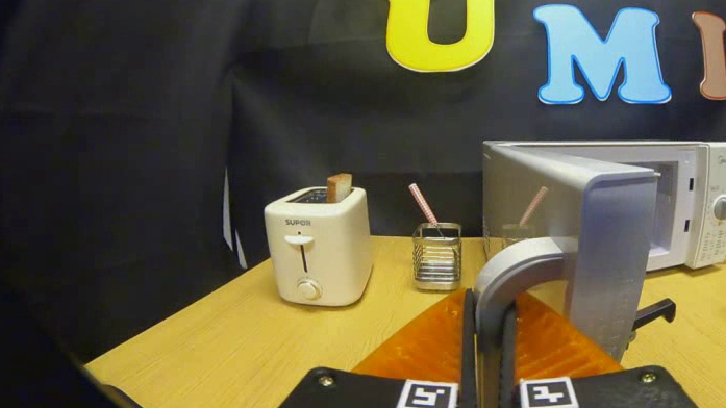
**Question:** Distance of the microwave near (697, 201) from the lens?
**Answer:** It's 12.8 in away.

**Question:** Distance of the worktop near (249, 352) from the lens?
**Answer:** It's 14.5 in away.

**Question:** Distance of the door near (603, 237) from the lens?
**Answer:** It's 3.9 in away.

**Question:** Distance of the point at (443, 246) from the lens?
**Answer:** It's 21.0 in away.

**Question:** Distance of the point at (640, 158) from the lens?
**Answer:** It's 13.7 in away.

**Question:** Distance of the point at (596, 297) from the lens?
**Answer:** It's 4.1 in away.

